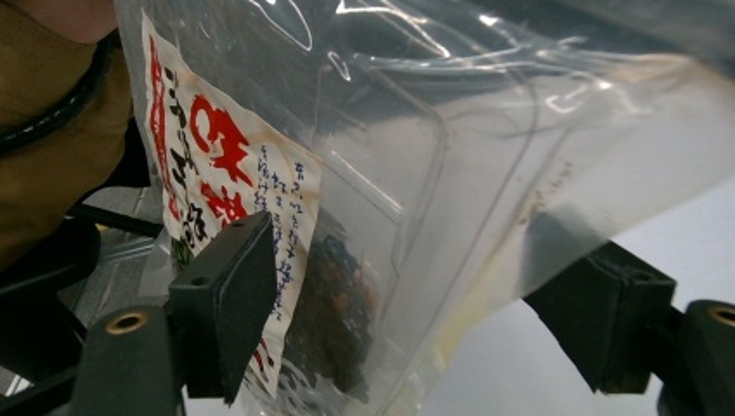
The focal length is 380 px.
As for the surface at 85,271 and the surface at 616,307, the farther away is the surface at 85,271.
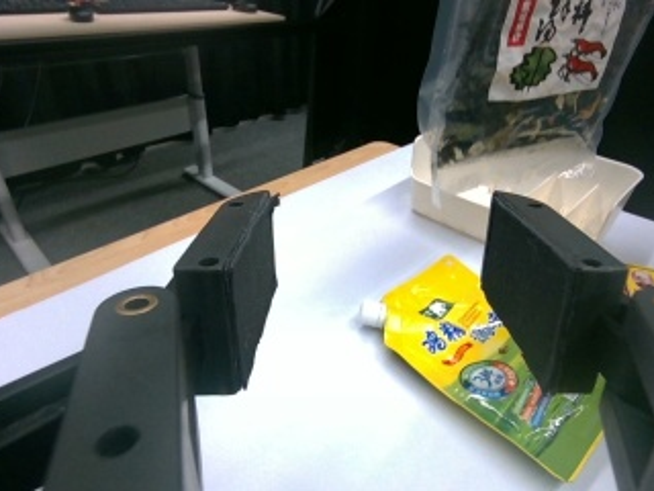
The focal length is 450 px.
As for the surface at 234,236 and the surface at 456,371, the farther away is the surface at 456,371.
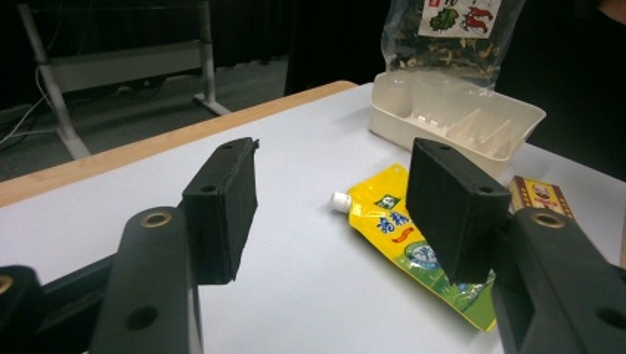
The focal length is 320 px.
As for the surface at 285,109 and the surface at 28,251, the farther away is the surface at 285,109.
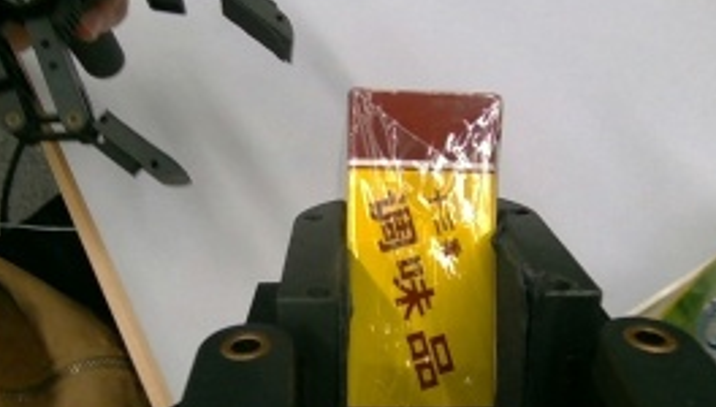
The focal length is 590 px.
As for the surface at 1,381 and the surface at 370,321, the farther away is the surface at 1,381.
